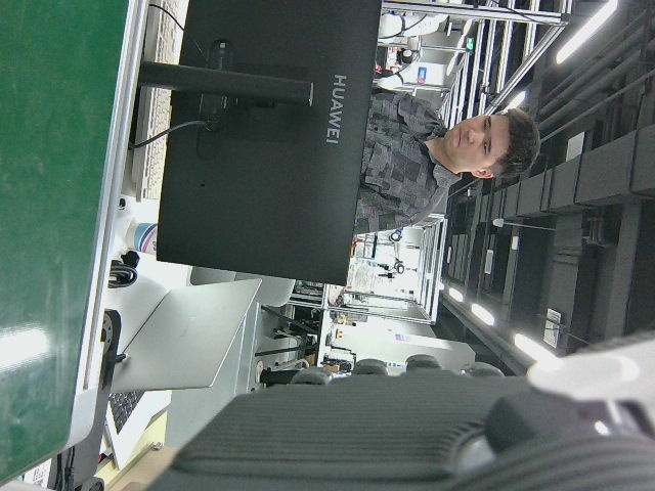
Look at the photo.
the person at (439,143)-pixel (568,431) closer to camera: Pixel (568,431).
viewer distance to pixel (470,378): 12.0 cm.
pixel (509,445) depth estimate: 7.8 cm.
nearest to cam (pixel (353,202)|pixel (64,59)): Pixel (64,59).
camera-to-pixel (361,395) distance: 11.0 cm.
